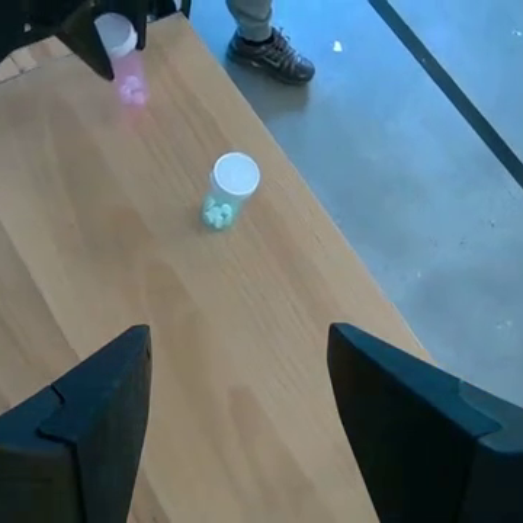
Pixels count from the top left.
Relative to the gripper, the pink bottle is on the left.
Looking down the gripper's axis, the fingertips are behind the white cap at (237, 173) by 17 centimetres.
Ignoring sideways offset, the pink bottle is ahead of the fingertips along the approach axis by 27 centimetres.
